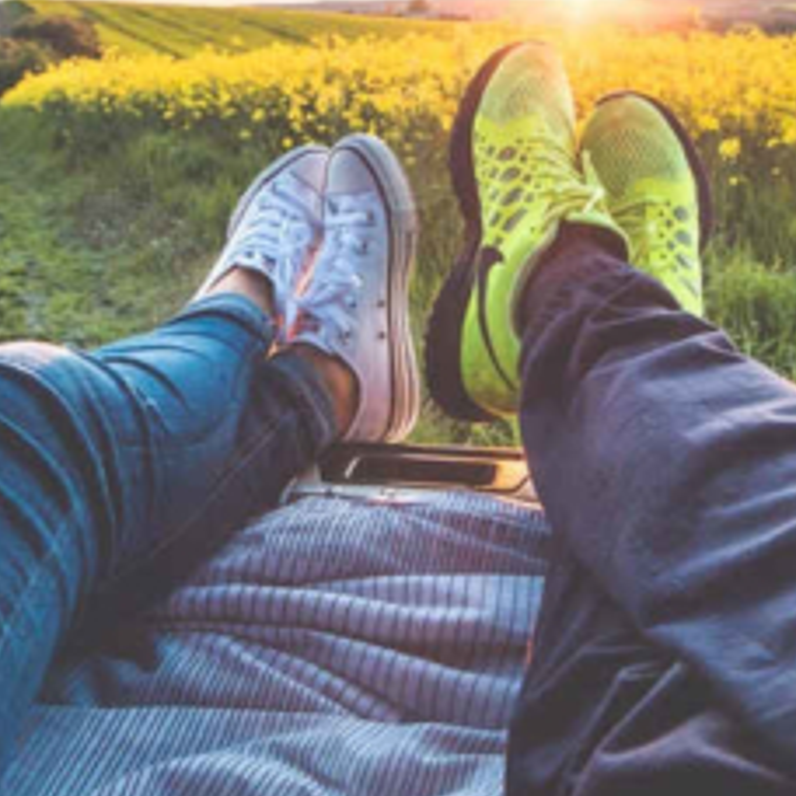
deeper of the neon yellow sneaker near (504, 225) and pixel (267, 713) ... The neon yellow sneaker near (504, 225).
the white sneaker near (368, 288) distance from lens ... 94.0 cm.
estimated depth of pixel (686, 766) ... 40.0 cm.
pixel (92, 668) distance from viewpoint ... 57.5 cm.
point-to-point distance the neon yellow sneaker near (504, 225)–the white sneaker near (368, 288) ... 13.0 cm.
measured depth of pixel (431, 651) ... 58.0 cm.
